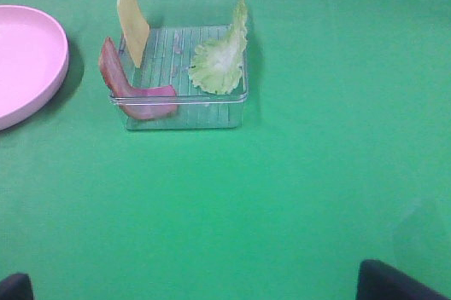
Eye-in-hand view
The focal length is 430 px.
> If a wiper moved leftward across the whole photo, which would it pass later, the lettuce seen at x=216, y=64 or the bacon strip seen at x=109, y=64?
the bacon strip
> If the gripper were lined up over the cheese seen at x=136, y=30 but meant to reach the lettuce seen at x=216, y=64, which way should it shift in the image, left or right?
right
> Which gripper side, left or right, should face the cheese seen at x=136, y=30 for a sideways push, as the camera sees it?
left
